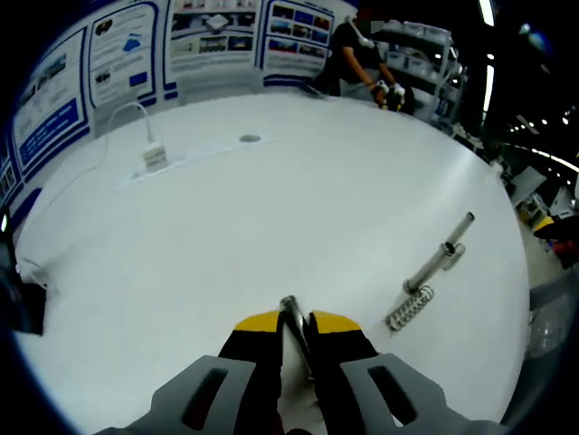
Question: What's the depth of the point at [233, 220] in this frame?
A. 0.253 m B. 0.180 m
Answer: B

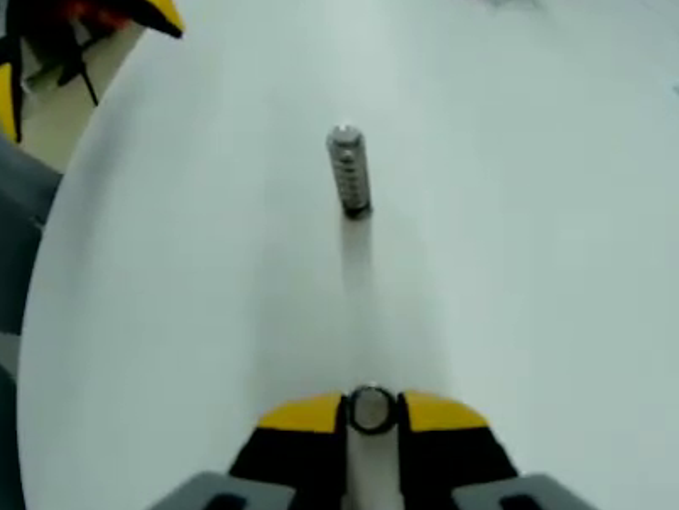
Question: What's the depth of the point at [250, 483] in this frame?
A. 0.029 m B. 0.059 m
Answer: B

